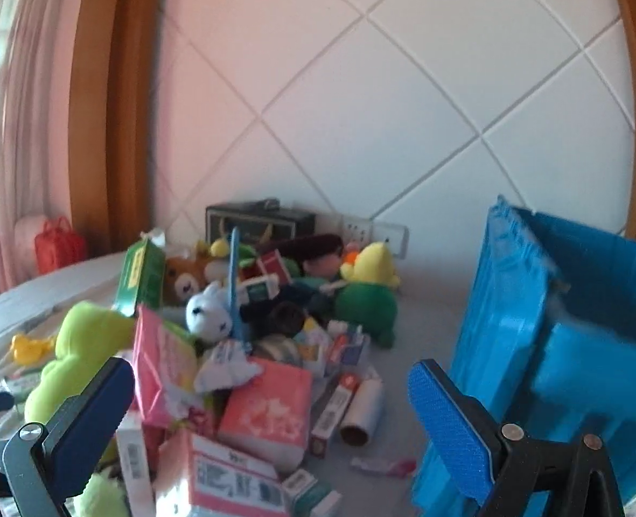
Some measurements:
Depth check: which is nearer the camera, the spot at column 64, row 305 or the spot at column 147, row 290? Answer: spot at column 147, row 290
Is the spot at column 518, row 176 at less than 20 inches from the camera? Write 1 for yes and 0 for no. Answer: 0
Give me the direct distance from the spot at column 170, row 443 to the spot at column 236, row 381. Use inches. Just the number. Answer: 3.8
